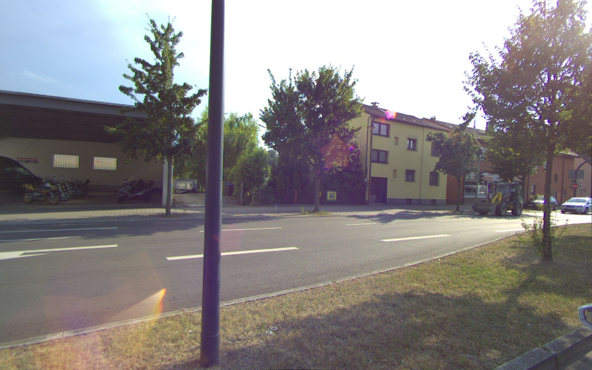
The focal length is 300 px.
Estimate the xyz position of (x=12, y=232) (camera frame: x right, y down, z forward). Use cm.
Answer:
(-780, 119, 829)

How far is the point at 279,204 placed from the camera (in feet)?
66.5

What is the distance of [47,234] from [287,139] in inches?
498

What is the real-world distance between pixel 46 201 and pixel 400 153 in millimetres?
25308

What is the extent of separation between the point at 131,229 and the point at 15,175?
20278 millimetres

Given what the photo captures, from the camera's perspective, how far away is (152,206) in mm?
15834

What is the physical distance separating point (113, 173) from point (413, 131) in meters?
30.5

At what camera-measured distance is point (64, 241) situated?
23.7ft

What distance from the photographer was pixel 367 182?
81.9ft

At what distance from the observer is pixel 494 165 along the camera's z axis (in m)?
29.8

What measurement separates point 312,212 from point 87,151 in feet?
89.0

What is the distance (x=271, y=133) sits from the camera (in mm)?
16120

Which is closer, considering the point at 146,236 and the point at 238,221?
the point at 146,236

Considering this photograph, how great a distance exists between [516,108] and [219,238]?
23.7 ft

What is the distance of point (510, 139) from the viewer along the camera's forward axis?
6.32 meters

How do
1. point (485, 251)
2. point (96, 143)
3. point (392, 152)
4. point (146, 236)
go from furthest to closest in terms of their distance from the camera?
1. point (96, 143)
2. point (392, 152)
3. point (146, 236)
4. point (485, 251)

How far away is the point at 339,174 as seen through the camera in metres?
24.3

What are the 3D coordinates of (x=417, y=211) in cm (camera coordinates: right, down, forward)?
(793, 156, 2024)

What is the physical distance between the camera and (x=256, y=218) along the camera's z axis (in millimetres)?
13380

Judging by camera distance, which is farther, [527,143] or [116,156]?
[116,156]

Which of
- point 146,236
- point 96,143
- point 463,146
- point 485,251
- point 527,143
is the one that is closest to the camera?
point 527,143

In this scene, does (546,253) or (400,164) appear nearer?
(546,253)

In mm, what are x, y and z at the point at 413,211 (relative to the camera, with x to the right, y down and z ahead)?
(7641, 1539, 20221)
